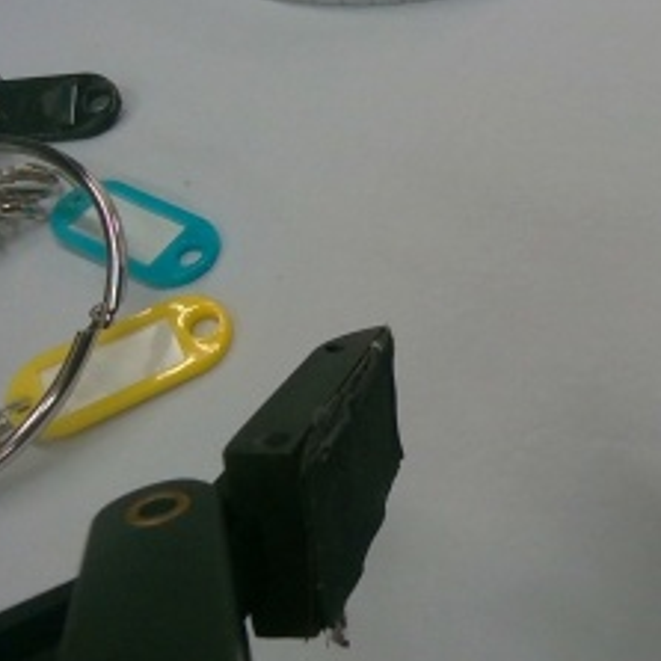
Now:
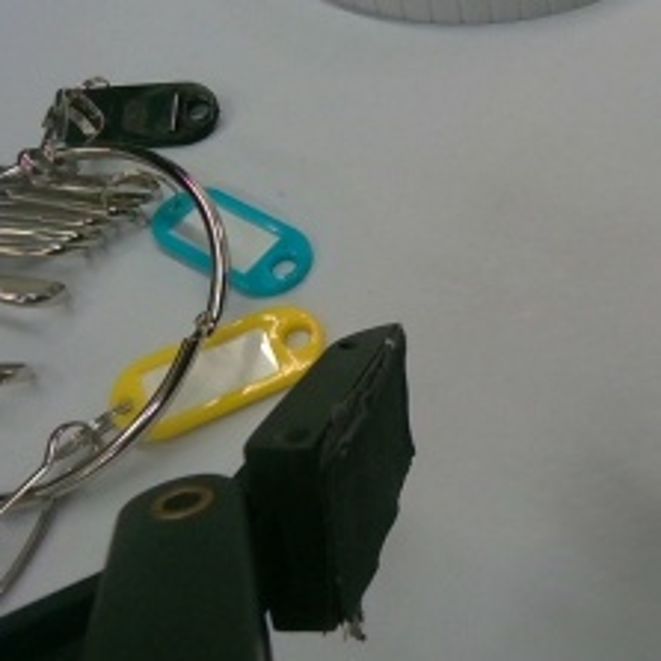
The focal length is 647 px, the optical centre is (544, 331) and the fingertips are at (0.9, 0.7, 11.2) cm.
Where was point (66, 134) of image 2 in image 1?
out of view
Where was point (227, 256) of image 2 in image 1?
[124, 249]
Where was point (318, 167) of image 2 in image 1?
[225, 155]
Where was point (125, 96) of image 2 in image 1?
[19, 89]
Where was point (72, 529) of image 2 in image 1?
out of view
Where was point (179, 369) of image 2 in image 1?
[73, 362]
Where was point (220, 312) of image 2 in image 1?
[118, 303]
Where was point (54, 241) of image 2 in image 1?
out of view
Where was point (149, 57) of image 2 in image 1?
[47, 48]
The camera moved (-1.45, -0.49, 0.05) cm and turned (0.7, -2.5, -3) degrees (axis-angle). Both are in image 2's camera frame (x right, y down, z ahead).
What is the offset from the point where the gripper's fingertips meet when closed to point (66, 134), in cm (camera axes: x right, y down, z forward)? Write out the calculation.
Match in image 1: out of view, so can't triangulate
Estimated depth ≈ 18.0 cm
Right of the camera ≈ -13.5 cm
Down from the camera ≈ -5.5 cm
Offset = (right, down, depth) - fingertips = (-13.5, -5.5, 18.0) - (0.9, 0.7, 11.2) = (-14.4, -6.2, 6.8) cm
Would closing now pinch that exact spot? no
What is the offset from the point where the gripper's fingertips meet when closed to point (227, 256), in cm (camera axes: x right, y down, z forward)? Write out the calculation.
Match in image 1: (124, 249)
Lens distortion: small
With the camera's turn undone = (124, 249) rotated by (-0.7, 2.5, 3) degrees = (168, 239)
Shift in x = 168 - 227 = -59 px
Pixels from centre = 168 - 544 = -376 px
Depth = (focal length * move right - pixels from centre * move ahead) / shift = (647 * (-1.45) - (-376) * 0.05) / (-59) = (-938.15 - (-18.8)) / (-59) = -919.35 / (-59) = 15.6 cm
Right of the camera = (x - centre x) * depth / focal length = (227 - 544) * 15.6 / 647 = -7.6 cm
Down from the camera = (y - centre y) * depth / focal length = (256 - 331) * 15.6 / 647 = -1.8 cm
Offset = (right, down, depth) - fingertips = (-7.6, -1.8, 15.6) - (0.9, 0.7, 11.2) = (-8.5, -2.5, 4.4) cm
Would closing now pinch that exact spot? no
